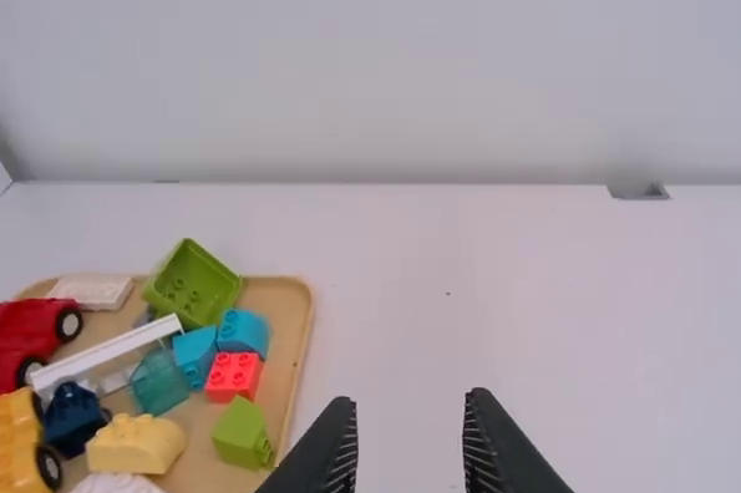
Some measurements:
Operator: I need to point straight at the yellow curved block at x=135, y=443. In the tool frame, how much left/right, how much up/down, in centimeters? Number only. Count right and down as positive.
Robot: [-17.1, 17.1]
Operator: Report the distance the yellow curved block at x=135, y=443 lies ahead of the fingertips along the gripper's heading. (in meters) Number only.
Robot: 0.143
